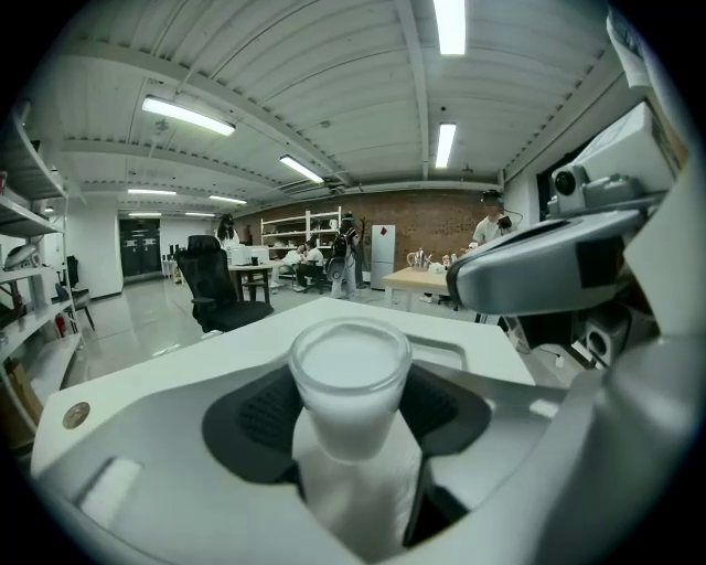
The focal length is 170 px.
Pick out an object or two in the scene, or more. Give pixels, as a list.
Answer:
- cup (351, 380)

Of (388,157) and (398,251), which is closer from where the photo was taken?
(388,157)

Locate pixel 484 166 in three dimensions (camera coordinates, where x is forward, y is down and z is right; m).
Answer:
(2.404, -2.302, 2.620)

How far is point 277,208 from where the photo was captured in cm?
481.2

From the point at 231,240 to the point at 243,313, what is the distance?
166.7 centimetres

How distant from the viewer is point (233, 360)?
224 millimetres

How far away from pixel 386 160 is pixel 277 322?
11.679 ft

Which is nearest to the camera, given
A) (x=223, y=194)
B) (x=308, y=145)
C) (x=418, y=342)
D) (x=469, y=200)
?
(x=418, y=342)

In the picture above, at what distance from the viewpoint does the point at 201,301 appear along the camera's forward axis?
0.828 meters

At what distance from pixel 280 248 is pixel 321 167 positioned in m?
2.483

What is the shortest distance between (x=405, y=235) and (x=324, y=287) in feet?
7.140

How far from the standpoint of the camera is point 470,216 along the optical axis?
3076mm

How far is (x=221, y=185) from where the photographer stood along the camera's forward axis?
10.874 feet

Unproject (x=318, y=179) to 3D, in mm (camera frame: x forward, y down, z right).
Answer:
(2983, -2038, -696)

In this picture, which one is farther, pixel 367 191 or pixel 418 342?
pixel 367 191

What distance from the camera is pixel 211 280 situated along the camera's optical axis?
1.137 m

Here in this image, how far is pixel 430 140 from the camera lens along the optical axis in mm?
2050

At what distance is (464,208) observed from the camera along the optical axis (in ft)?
10.129
